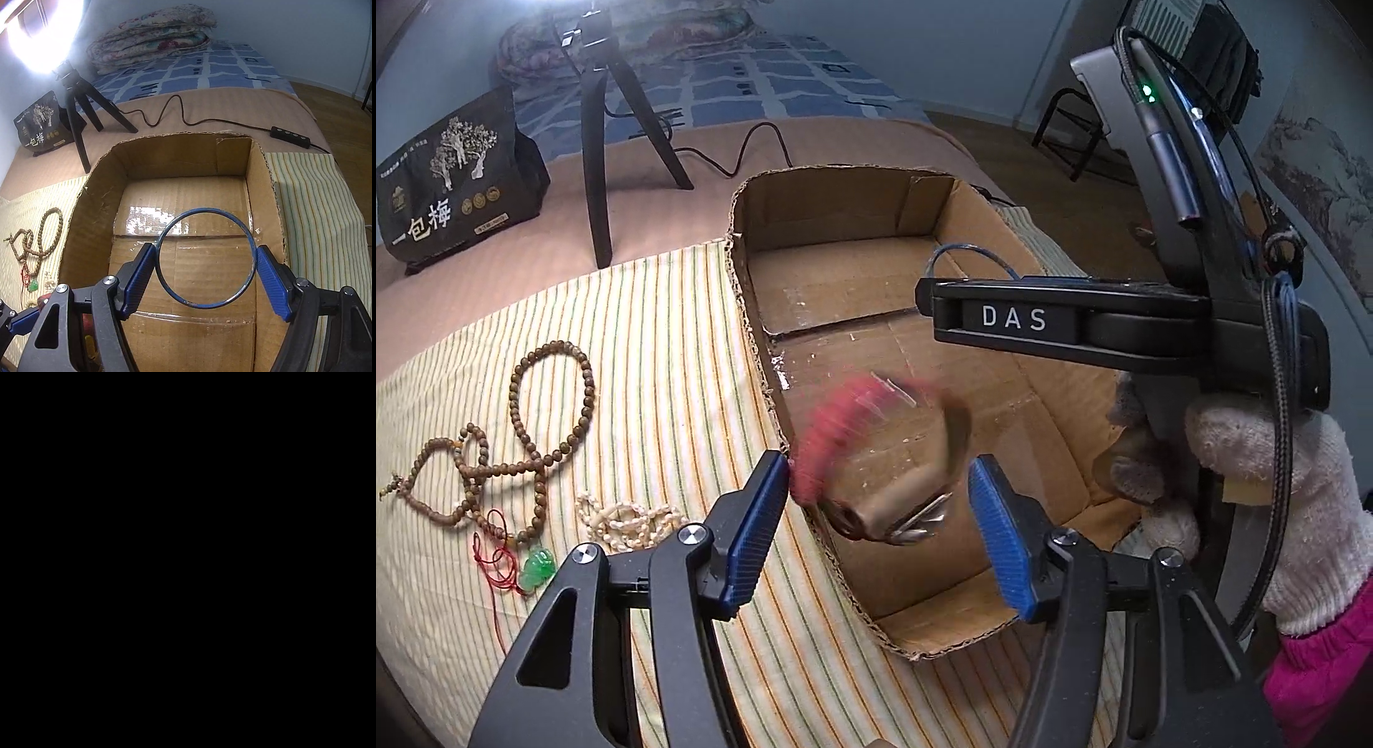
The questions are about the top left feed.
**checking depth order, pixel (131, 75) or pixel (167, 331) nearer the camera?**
Pixel (167, 331).

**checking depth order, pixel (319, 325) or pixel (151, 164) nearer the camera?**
Pixel (319, 325).

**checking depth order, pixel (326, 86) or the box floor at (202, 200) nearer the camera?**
The box floor at (202, 200).

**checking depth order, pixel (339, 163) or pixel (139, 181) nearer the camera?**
Pixel (139, 181).

